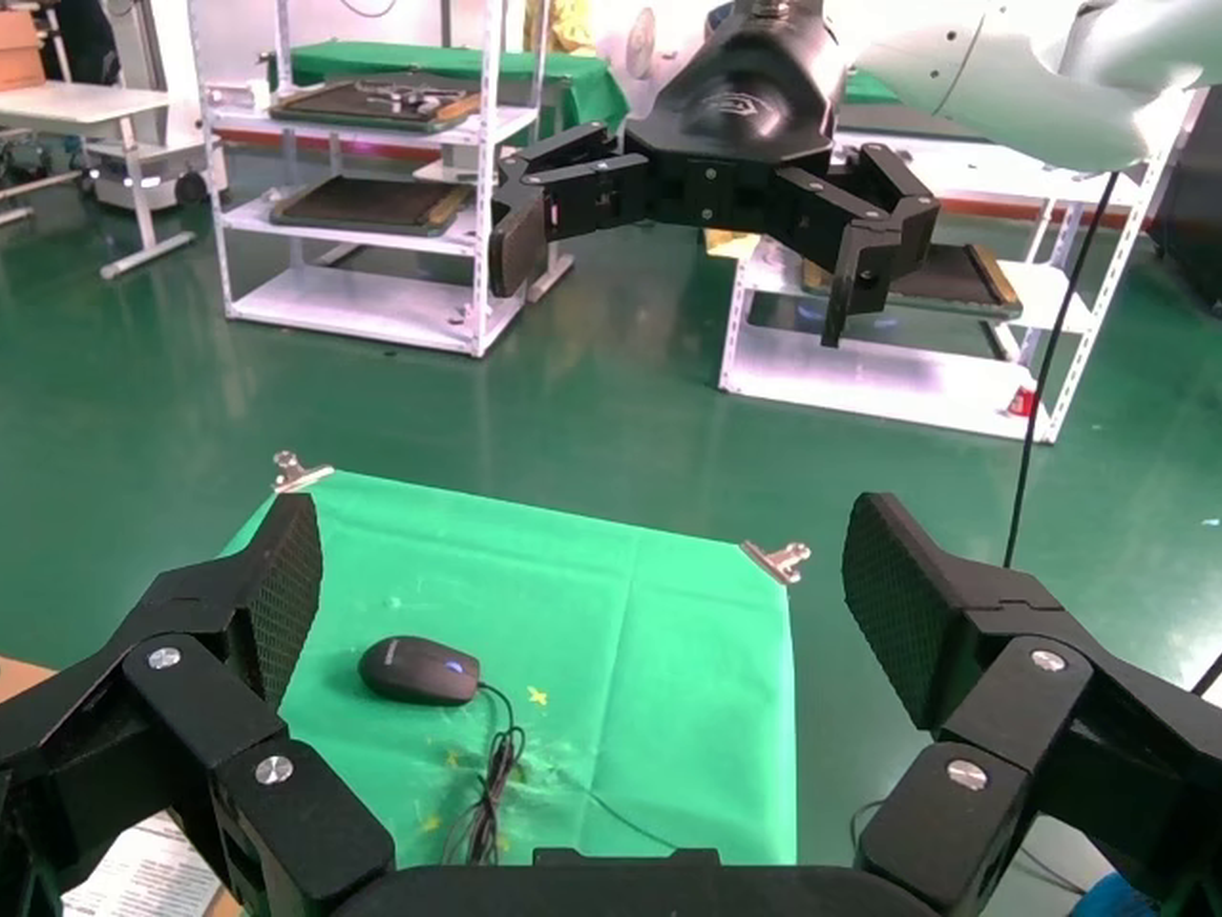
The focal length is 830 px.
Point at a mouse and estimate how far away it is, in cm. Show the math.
Location: (413, 669)
Edge pixels: (359, 670), (478, 670)
Apparent size = 478 - 359 = 119 px
True size ~ 9.7 cm
Distance from the camera = focal length * true size / apparent size = 830 * 9.7 / 119 = 67.7 cm
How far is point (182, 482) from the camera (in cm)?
212.2
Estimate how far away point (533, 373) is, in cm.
269.4
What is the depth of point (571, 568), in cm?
83.3
